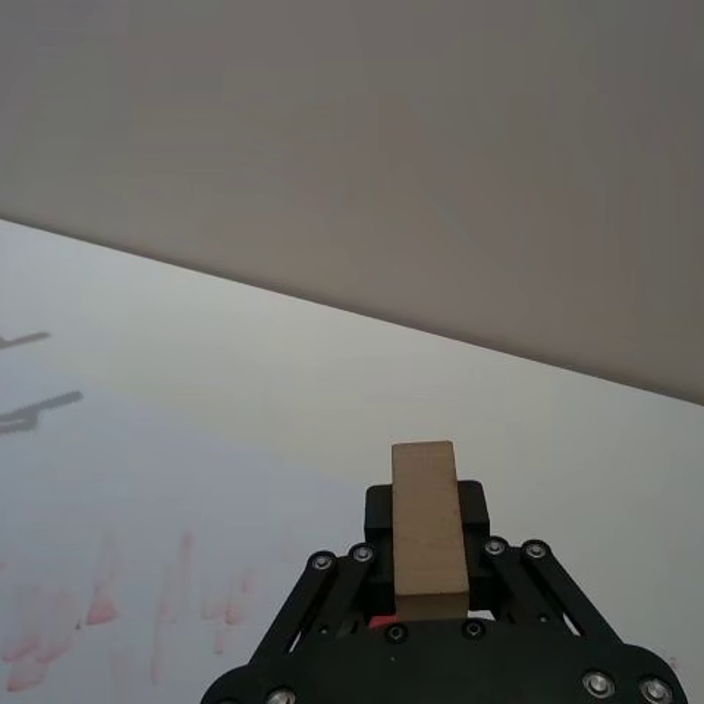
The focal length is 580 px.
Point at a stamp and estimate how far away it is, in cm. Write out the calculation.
Location: (429, 521)
Opposite edges: (393, 532), (463, 529)
Size in the image = √((463 - 393)² + (532 - 529)²) = 70 px
Physical size ≈ 1.8 cm
Depth = focal length × physical size / size in the image = 580 × 1.8 / 70 = 14.9 cm
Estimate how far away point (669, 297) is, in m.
0.395
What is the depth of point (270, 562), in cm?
27.8
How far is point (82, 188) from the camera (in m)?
0.544
